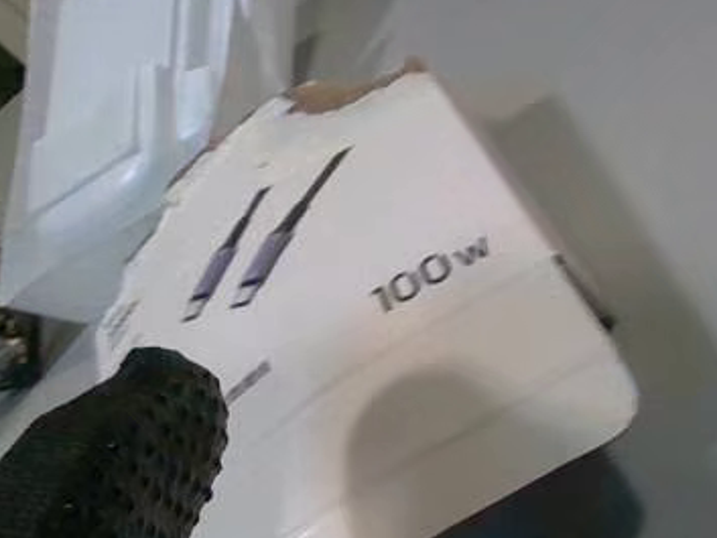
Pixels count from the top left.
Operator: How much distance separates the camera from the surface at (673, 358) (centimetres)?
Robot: I'd estimate 12.0 centimetres.
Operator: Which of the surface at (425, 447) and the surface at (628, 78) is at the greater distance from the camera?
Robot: It would be the surface at (628, 78).
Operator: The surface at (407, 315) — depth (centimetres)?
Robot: Roughly 12.6 centimetres.
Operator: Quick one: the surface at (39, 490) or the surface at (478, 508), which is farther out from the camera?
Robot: The surface at (478, 508) is farther.
